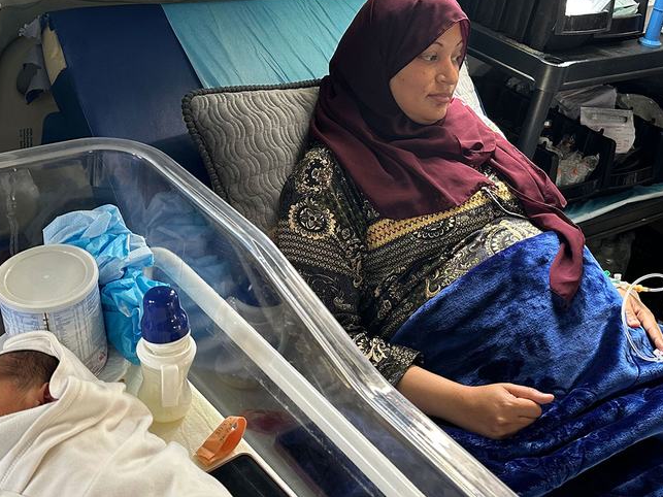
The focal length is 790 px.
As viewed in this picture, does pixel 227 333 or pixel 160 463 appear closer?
pixel 160 463

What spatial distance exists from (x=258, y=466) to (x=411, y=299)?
0.48 m

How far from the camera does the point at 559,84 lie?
1766mm

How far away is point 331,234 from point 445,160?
30 cm

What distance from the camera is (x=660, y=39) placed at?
2.04 m

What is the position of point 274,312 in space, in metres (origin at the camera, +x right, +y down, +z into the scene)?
(-0.07, 0.08, 1.01)

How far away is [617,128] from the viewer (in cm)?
212

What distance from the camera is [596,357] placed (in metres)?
1.24

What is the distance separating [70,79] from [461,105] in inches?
28.9

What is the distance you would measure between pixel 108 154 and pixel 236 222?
0.25 m

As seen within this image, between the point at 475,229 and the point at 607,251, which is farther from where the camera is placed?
the point at 607,251

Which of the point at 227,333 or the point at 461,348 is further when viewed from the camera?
the point at 461,348

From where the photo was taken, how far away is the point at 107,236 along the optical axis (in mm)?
1079

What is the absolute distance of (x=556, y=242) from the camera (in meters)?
1.37

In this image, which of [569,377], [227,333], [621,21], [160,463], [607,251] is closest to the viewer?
[160,463]

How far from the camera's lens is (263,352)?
955 millimetres

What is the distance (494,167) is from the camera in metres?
1.49

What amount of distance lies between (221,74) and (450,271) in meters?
0.58

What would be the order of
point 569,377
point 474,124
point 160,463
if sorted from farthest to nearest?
1. point 474,124
2. point 569,377
3. point 160,463

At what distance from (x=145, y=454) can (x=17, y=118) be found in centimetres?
95

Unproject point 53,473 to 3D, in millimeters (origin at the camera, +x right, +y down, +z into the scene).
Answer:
(-266, 215, 739)

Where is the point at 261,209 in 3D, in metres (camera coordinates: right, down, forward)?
(-0.12, -0.07, 1.33)

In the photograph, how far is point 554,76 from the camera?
69.1 inches
